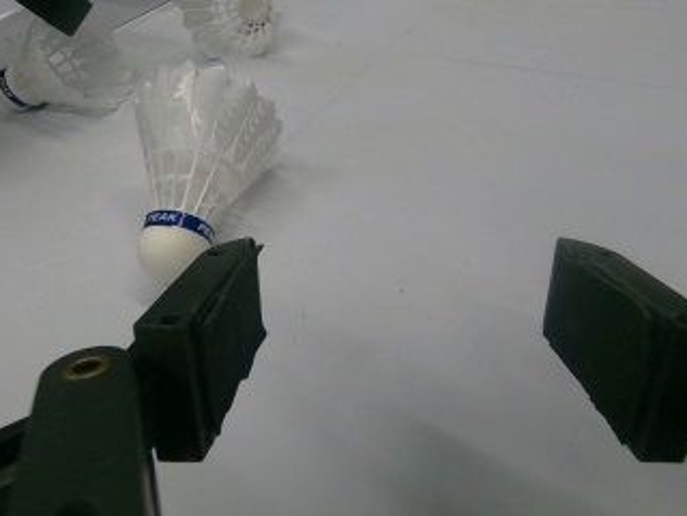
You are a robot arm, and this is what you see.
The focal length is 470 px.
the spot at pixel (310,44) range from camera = 32.4 cm
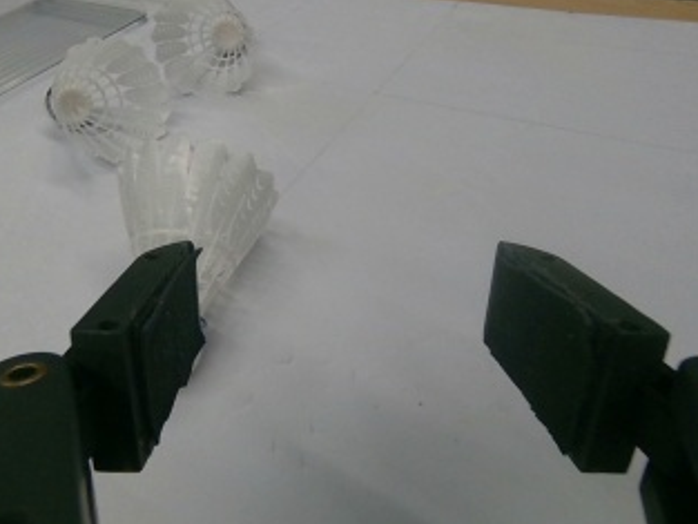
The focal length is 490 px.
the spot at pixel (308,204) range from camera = 22.4 cm
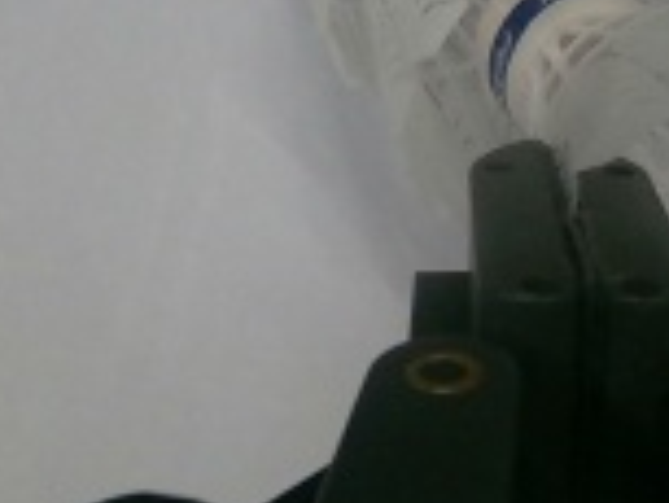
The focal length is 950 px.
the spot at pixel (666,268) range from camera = 8.1 cm
